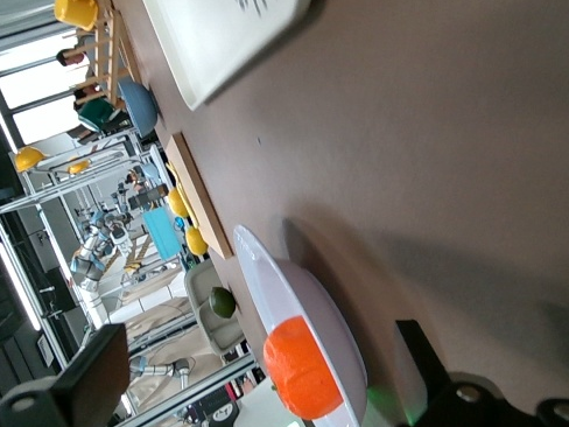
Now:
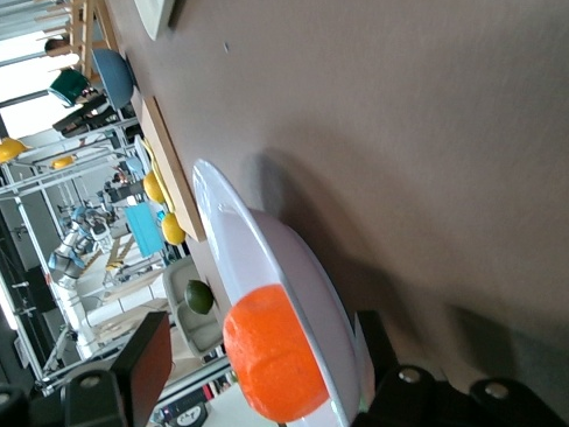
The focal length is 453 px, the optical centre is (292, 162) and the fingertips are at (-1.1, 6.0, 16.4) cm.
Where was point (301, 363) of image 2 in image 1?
[322, 377]
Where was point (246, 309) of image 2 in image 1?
[281, 337]
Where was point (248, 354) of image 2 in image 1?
[285, 370]
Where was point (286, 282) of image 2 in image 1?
[308, 318]
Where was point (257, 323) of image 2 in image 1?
[289, 348]
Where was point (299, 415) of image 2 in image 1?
[322, 414]
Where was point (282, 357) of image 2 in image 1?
[309, 373]
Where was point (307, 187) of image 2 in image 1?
[322, 249]
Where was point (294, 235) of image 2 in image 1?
[312, 278]
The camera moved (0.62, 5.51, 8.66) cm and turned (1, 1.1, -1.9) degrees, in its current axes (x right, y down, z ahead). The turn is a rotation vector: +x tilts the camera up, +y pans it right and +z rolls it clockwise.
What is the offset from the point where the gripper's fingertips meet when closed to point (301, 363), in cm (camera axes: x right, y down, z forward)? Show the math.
Same point in image 1: (322, 377)
Lens distortion: small
With the camera's turn undone = (322, 377) rotated by (-1, -1.1, 1.9) degrees = (306, 387)
Shift in y = 387 - 363 = 24 px
Pixels from centre = 387 - 162 = 225 px
Depth = (focal length * move down - pixels from centre * move ahead) / shift = (453 * 5.51 - 225 * 8.66) / 24 = (2496.03 - 1948.5) / 24 = 547.53 / 24 = 22.8 cm
Right of the camera = (x - centre x) * depth / focal length = (301 - 292) * 22.8 / 453 = 0.5 cm
Down from the camera = (y - centre y) * depth / focal length = (363 - 162) * 22.8 / 453 = 10.1 cm
From the fingertips = (right, down, depth) - fingertips = (0.5, 10.1, 22.8) - (-1.1, 6.0, 16.4) = (1.6, 4.1, 6.4) cm
Between the fingers? no
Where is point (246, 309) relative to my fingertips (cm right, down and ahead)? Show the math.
Same point in image 1: (281, 337)
Lens distortion: small
With the camera's turn undone = (281, 337) rotated by (-1, -1.1, 1.9) degrees = (266, 346)
Shift in y = 346 - 309 = 37 px
Pixels from centre = 346 - 162 = 184 px
Depth = (focal length * move down - pixels from centre * move ahead) / shift = (453 * 5.51 - 184 * 8.66) / 37 = (2496.03 - 1593.44) / 37 = 902.59 / 37 = 24.4 cm
Right of the camera = (x - centre x) * depth / focal length = (246 - 292) * 24.4 / 453 = -2.5 cm
Down from the camera = (y - centre y) * depth / focal length = (309 - 162) * 24.4 / 453 = 7.9 cm
From the fingertips = (right, down, depth) - fingertips = (-2.5, 7.9, 24.4) - (-1.1, 6.0, 16.4) = (-1.4, 1.9, 8.0) cm
Between the fingers? no
